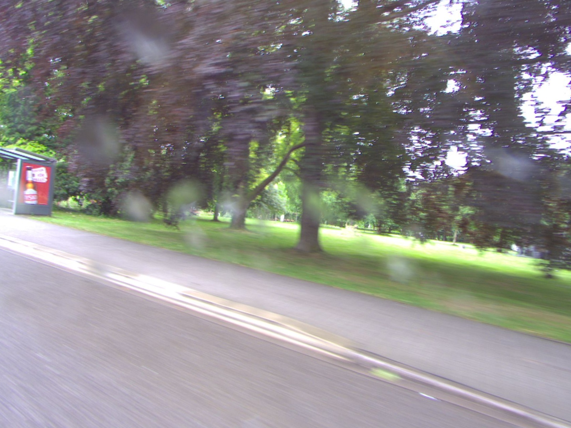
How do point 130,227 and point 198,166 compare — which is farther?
point 130,227

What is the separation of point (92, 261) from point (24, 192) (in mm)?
10964

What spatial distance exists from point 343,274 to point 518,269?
551 inches

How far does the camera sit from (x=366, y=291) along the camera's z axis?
298 inches

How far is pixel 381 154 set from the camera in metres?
9.64

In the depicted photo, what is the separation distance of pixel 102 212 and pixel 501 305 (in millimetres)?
21164

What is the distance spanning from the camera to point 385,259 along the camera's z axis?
51.9 ft

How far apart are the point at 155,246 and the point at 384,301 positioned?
7030 millimetres

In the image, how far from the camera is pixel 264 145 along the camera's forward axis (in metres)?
8.34

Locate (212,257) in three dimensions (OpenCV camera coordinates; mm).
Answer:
(-2030, 1161, 9725)

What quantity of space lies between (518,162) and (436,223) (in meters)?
13.3

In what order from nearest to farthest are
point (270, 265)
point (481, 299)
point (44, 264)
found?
point (44, 264), point (481, 299), point (270, 265)

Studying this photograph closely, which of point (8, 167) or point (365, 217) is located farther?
point (8, 167)

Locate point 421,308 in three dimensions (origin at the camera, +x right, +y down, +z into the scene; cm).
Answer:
(255, 171, 666)

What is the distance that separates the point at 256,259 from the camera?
10118mm

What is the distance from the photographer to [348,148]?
271 inches

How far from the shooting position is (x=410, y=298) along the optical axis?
7.27m

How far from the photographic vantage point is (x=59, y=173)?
19.6 metres

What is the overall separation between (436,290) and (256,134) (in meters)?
5.57

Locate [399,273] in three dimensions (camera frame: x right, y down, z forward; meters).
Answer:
(3.46, 1.74, 10.84)

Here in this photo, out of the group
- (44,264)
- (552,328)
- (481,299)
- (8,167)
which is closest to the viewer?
(552,328)

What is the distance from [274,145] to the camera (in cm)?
748

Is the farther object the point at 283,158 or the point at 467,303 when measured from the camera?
the point at 283,158
